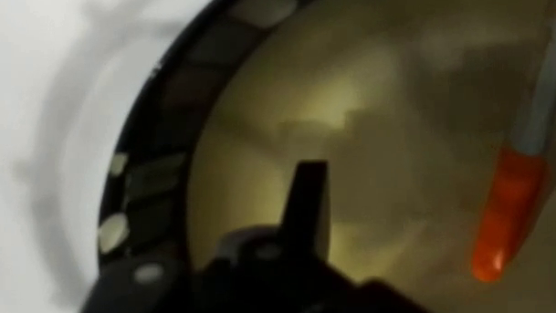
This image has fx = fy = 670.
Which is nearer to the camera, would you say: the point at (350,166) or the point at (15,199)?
The point at (350,166).
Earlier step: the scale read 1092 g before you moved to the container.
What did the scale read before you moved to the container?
The scale read 1092 g.
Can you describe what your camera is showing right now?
You are looking down into a round container with a dark, patterned rim and a yellowish inside, with an orange-tipped object at the right and your dark gripper at the bottom.
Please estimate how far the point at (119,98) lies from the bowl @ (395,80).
Roughly 9 cm.
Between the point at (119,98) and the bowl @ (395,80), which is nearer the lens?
The bowl @ (395,80).
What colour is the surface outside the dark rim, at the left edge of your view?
It is white.
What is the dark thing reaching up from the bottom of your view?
It looks like part of your own gripper.
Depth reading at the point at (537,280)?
Roughly 21 cm.
